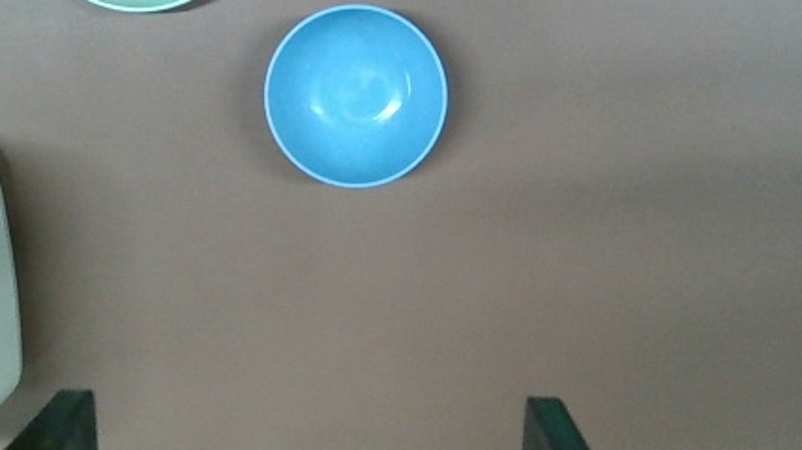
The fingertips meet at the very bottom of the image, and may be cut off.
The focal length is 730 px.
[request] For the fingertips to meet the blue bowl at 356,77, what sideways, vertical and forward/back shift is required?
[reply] Go 1.0 cm to the right, 9.2 cm up and 41.3 cm forward.
